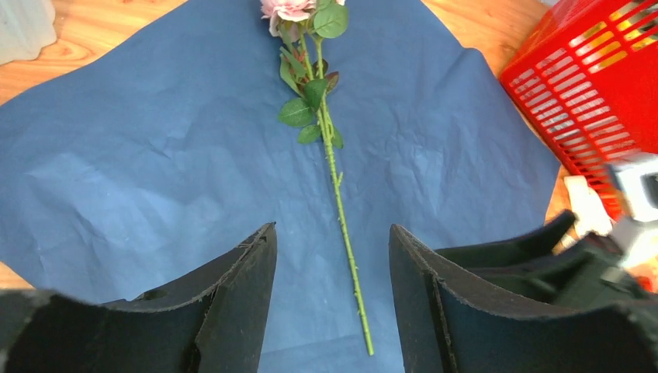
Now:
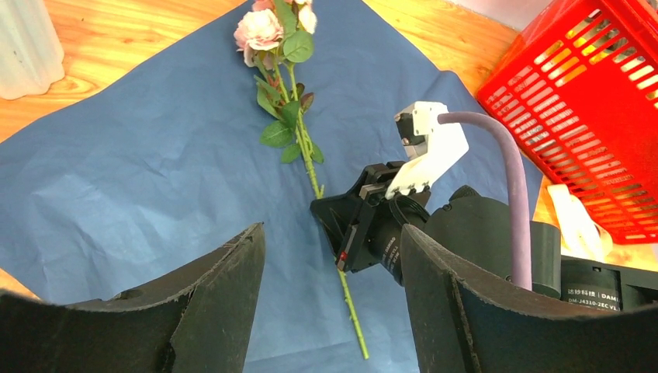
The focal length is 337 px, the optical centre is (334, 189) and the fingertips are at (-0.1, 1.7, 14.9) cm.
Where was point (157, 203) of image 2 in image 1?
[162, 186]
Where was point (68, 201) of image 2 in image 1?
[65, 183]
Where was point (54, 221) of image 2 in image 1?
[50, 205]
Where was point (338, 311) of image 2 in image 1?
[347, 304]
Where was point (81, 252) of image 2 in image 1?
[80, 240]
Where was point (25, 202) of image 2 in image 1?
[19, 183]
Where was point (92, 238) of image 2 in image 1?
[92, 224]
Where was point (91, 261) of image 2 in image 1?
[91, 249]
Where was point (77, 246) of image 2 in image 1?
[76, 233]
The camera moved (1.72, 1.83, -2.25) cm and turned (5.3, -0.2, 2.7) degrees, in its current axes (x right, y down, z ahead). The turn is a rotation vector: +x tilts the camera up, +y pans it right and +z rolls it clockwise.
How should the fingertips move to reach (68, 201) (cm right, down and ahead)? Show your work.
In image 1: (65, 183)
Lens distortion: small
Without the rotation = (65, 183) rotated by (-5.3, 0.2, -2.7) degrees = (67, 227)
Disparity in y = 227 − 201 = 26 px
Pixels from centre = 227 − 189 = 38 px
Depth = (focal length × move down − pixels from centre × move ahead) ÷ disparity = (337 × 1.83 − 38 × (-2.25)) ÷ 26 = (616.71 − (-85.5)) ÷ 26 = 702.21 ÷ 26 = 27.0 cm
Right of the camera ≈ -21.7 cm
Down from the camera ≈ 1.0 cm
From the fingertips = (right, down, depth) − fingertips = (-21.7, 1.0, 27.0) − (-0.1, 1.7, 14.9) = (-21.6, -0.7, 12.1) cm
Between the fingers? no
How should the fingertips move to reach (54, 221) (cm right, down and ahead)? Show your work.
In image 1: (50, 205)
Lens distortion: small
Without the rotation = (50, 205) rotated by (-5.3, 0.2, -2.7) degrees = (51, 250)
Disparity in y = 250 − 221 = 29 px
Pixels from centre = 250 − 189 = 61 px
Depth = (focal length × move down − pixels from centre × move ahead) ÷ disparity = (337 × 1.83 − 61 × (-2.25)) ÷ 29 = (616.71 − (-137.25)) ÷ 29 = 753.96 ÷ 29 = 26.0 cm
Right of the camera ≈ -22.0 cm
Down from the camera ≈ 2.5 cm
From the fingertips = (right, down, depth) − fingertips = (-22.0, 2.5, 26.0) − (-0.1, 1.7, 14.9) = (-21.9, 0.8, 11.1) cm
Between the fingers? no
